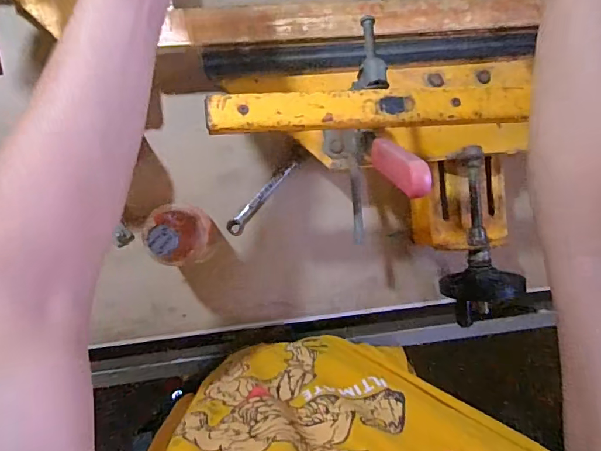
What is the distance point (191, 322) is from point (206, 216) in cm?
13.6

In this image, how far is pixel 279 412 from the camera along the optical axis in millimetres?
353

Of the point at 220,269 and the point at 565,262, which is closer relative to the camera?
the point at 565,262

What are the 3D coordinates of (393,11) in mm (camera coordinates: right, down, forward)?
(107, -248, 531)

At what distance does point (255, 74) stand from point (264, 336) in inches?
14.10

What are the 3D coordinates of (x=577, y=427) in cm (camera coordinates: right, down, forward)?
(17.6, 12.8, 29.1)

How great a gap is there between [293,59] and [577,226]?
13.83 inches

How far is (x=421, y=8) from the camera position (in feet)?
1.758

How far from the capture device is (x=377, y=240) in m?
0.618

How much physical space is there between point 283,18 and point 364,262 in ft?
1.045

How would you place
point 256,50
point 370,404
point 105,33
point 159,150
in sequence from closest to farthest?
point 105,33, point 370,404, point 256,50, point 159,150

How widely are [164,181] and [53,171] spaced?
0.297 meters

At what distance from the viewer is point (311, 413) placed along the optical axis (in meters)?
0.371

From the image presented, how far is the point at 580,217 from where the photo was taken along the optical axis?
318mm

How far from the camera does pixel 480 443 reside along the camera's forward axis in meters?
0.292

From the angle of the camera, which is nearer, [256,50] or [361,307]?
[256,50]

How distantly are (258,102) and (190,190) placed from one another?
0.244 metres

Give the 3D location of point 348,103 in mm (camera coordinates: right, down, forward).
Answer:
(40, -103, 388)

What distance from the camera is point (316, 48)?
1.741 feet

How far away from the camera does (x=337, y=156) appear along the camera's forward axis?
1.789 feet

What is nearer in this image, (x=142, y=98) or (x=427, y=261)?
(x=142, y=98)

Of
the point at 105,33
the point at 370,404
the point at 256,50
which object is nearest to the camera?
the point at 105,33

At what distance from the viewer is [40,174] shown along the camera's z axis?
11.15 inches
